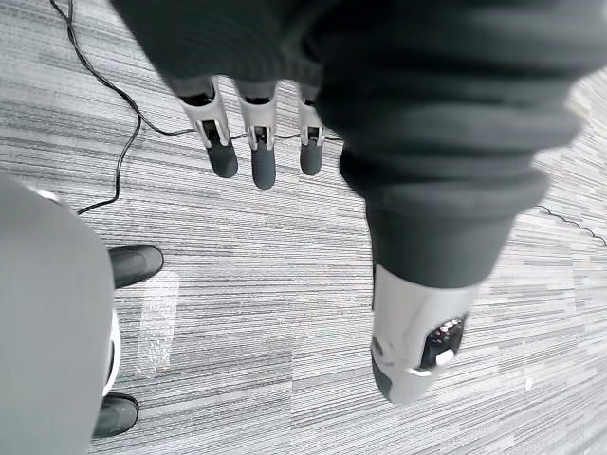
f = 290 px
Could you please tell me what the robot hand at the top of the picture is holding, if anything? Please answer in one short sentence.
The robot hand isn't holding anything.
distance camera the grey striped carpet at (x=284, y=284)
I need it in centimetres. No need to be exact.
Along the camera's viewing axis, the grey striped carpet at (x=284, y=284) is 66cm out.
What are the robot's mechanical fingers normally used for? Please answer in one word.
Grasping
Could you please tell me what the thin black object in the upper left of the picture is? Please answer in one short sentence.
It is a black cable lying on the floor.
